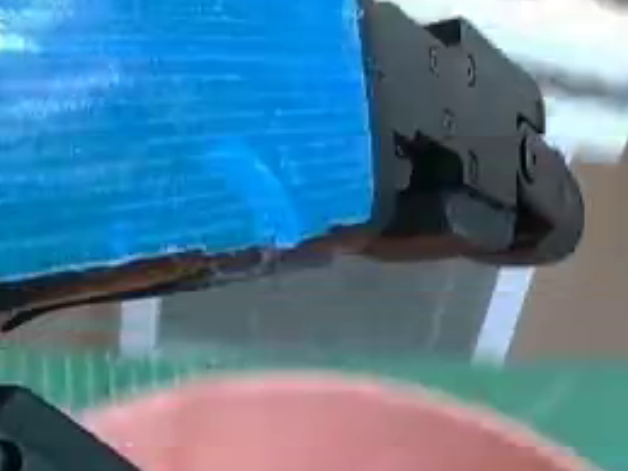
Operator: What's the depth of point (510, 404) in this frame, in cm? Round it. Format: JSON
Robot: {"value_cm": 49}
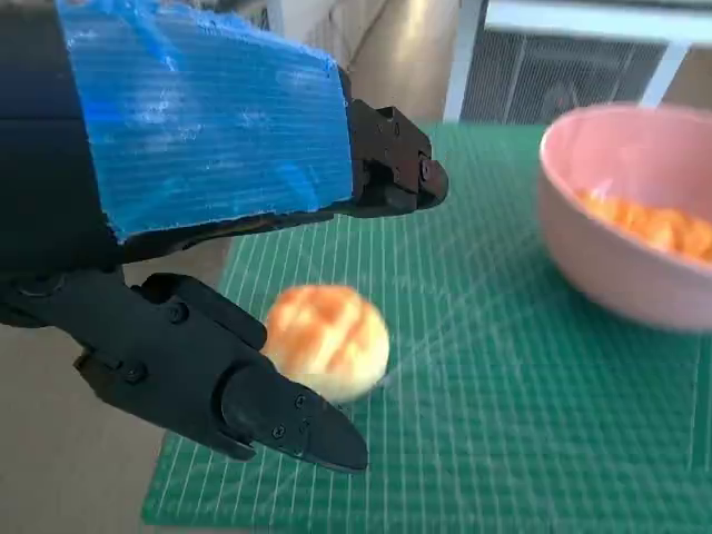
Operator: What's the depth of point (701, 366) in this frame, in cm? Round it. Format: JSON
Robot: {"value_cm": 29}
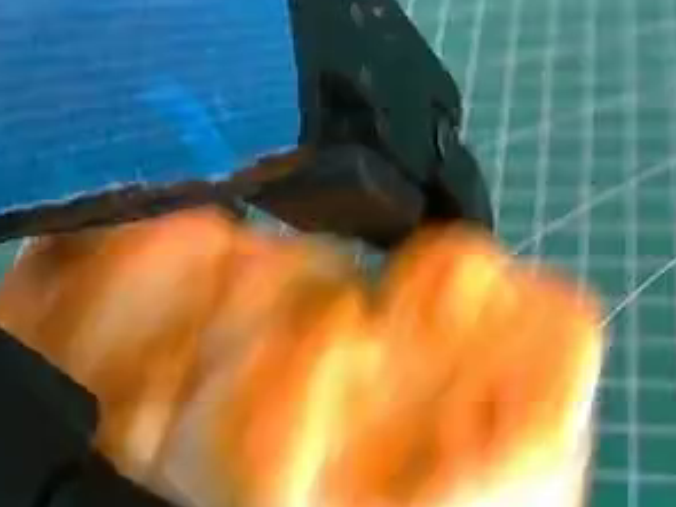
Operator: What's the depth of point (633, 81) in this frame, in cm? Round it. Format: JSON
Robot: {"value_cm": 23}
